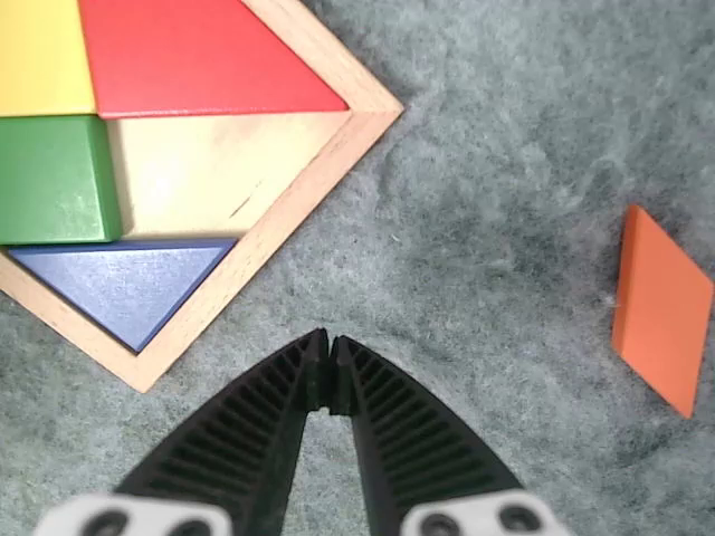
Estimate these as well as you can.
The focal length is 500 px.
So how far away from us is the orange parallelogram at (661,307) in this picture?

15 cm

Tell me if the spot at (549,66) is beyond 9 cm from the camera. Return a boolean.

true

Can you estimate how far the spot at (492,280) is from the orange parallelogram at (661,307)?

5 cm

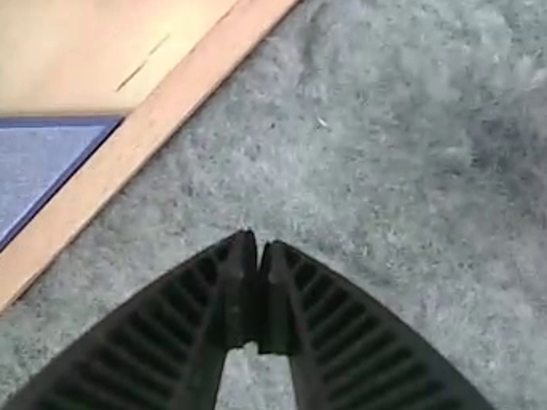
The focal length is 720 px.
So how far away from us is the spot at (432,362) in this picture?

10 cm

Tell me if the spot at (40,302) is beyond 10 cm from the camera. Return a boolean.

true

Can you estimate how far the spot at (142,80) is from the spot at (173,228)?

4 cm

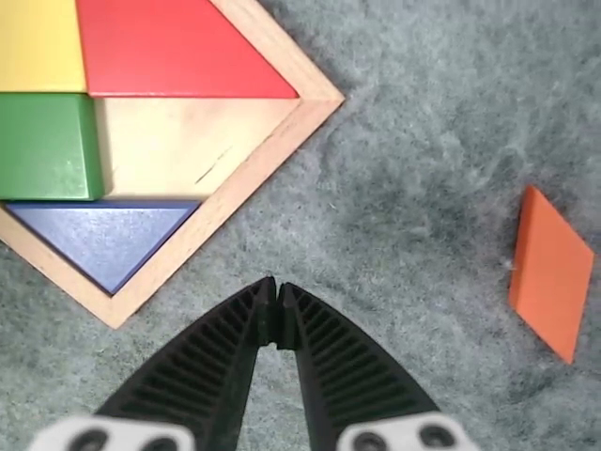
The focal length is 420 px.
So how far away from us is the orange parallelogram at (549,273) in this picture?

16 cm

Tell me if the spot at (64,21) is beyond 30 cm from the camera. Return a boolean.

false

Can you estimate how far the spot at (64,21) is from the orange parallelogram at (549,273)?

19 cm

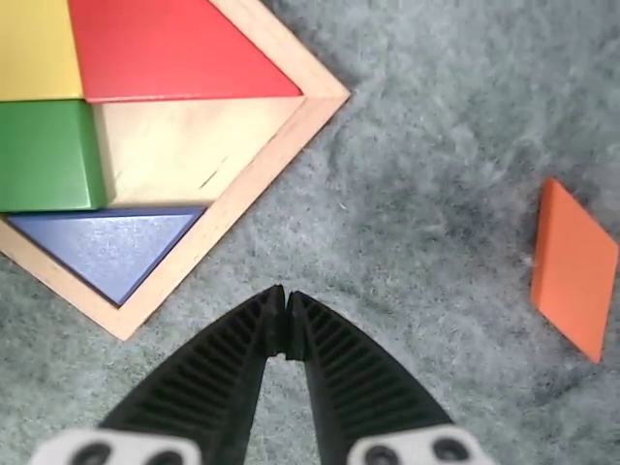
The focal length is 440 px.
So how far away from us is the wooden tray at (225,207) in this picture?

15 cm

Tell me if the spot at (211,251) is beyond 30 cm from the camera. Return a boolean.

false

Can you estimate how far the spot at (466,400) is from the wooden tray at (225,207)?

12 cm

